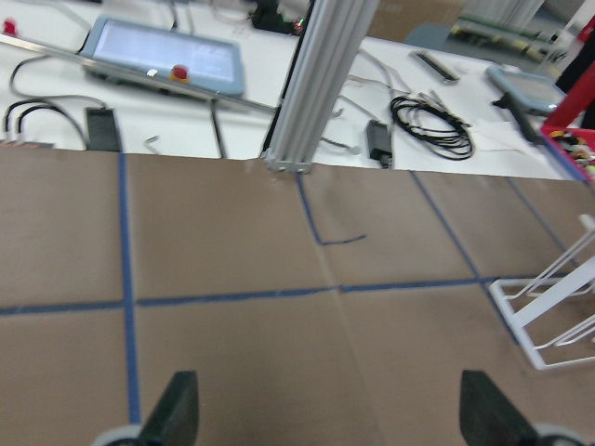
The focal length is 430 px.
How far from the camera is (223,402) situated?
41.6 cm

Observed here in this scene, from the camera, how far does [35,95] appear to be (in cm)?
70.3

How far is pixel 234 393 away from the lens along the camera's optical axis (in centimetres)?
42.5

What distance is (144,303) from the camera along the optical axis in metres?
0.46

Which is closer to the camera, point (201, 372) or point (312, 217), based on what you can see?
point (201, 372)

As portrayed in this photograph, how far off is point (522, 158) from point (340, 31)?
0.82m

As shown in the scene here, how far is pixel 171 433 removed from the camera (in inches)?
4.54

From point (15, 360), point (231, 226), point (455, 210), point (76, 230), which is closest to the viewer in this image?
point (15, 360)

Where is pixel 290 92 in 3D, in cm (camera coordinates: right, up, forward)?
(-1.2, 17.3, 56.2)

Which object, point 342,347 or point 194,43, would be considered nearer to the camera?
point 342,347

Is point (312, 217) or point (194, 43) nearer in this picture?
point (312, 217)

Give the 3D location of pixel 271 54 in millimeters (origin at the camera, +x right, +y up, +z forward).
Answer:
(-69, 421, 1064)

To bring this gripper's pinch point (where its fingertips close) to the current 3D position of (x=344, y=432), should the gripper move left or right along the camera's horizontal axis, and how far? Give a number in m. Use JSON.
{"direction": "right", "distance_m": 0.033}

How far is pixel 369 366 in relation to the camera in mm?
492

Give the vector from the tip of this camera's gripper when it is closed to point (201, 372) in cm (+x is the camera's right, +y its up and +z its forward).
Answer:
(-11.0, -8.9, 26.8)

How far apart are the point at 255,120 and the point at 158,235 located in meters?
0.41

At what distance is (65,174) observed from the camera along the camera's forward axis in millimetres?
530

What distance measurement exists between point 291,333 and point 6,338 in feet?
0.91

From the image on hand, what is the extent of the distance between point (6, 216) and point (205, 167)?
0.808ft

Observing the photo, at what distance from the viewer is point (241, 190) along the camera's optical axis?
608 millimetres

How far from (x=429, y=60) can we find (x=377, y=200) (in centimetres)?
84.5

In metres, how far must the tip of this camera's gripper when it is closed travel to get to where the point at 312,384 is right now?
0.32

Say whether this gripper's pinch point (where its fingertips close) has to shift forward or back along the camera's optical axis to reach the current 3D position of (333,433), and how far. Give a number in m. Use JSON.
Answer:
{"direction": "forward", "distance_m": 0.270}

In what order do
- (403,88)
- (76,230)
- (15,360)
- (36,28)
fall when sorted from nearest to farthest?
(15,360) → (76,230) → (36,28) → (403,88)

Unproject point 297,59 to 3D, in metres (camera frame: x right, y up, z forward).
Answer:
(-0.003, 0.207, 0.540)

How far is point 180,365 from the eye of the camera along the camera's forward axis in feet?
1.40

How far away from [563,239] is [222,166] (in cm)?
62.7
